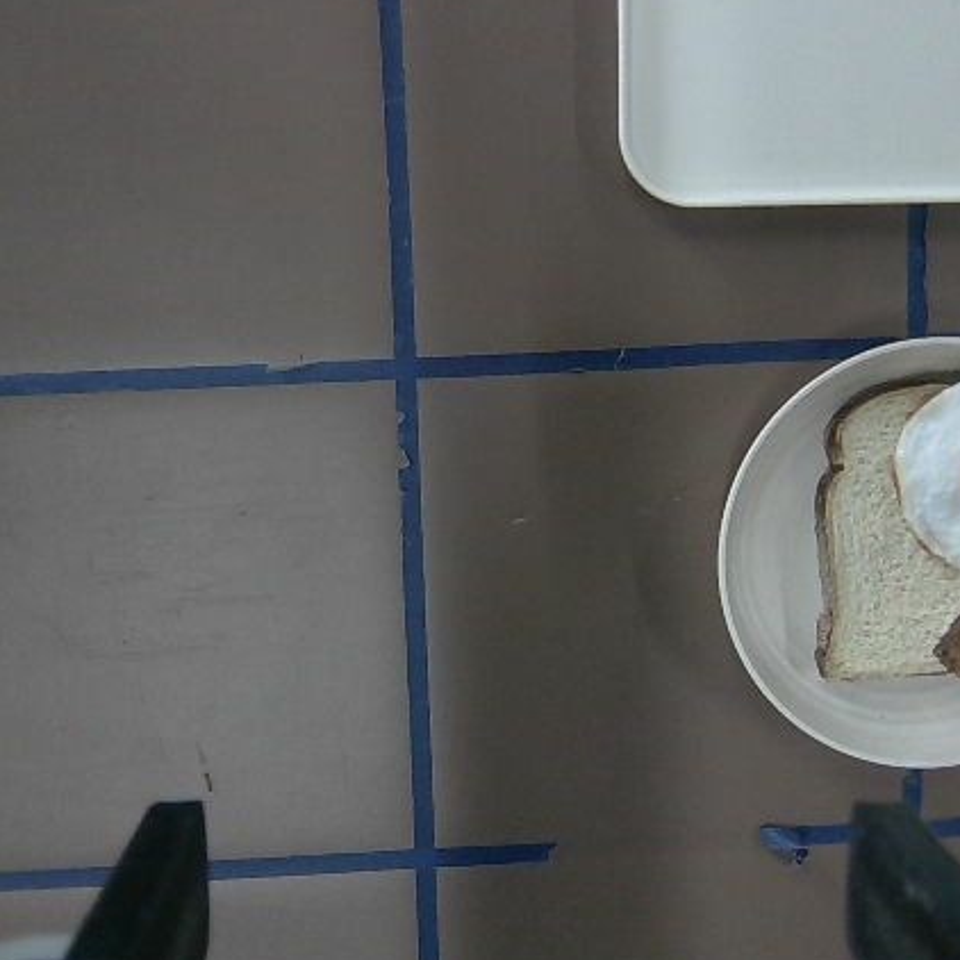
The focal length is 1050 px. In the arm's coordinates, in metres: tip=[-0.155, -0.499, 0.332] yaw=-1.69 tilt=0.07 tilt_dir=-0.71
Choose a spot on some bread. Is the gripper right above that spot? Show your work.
Bread: at (890, 594)
Spot straight below the gripper: (444, 530)
Offset right in the picture ≈ 0.205 m
Offset up in the picture ≈ -0.032 m
Picture right, in the arm's axes = (cos(yaw), sin(yaw)) = (cos(-1.69), sin(-1.69)) = (-0.119, -0.993)
Picture up, in the arm's axes = (-sin(yaw), cos(yaw)) = (0.993, -0.119)
Move = offset right × picture right + offset up × picture up = 0.205 × (-0.119, -0.993) + (-0.032) × (0.993, -0.119) = (-0.056, -0.200) m
Target = tip + move = (-0.155, -0.499) + (-0.056, -0.200) = (-0.211, -0.699) m
Length of the move = √((-0.056)² + (-0.200)²) = 0.208 m
Lined up (within 0.02 m)? 0.208 ≥ 0.02, so no
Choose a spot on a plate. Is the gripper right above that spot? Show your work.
Plate: at (915, 720)
Spot straight below the gripper: (444, 530)
Offset right in the picture ≈ 0.223 m
Offset up in the picture ≈ -0.094 m
Picture right, in the arm's axes = (cos(yaw), sin(yaw)) = (cos(-1.69), sin(-1.69)) = (-0.119, -0.993)
Picture up, in the arm's axes = (-sin(yaw), cos(yaw)) = (0.993, -0.119)
Move = offset right × picture right + offset up × picture up = 0.223 × (-0.119, -0.993) + (-0.094) × (0.993, -0.119) = (-0.120, -0.210) m
Target = tip + move = (-0.155, -0.499) + (-0.120, -0.210) = (-0.275, -0.709) m
Length of the move = √((-0.120)² + (-0.210)²) = 0.242 m
Lined up (within 0.02 m)? 0.242 ≥ 0.02, so no
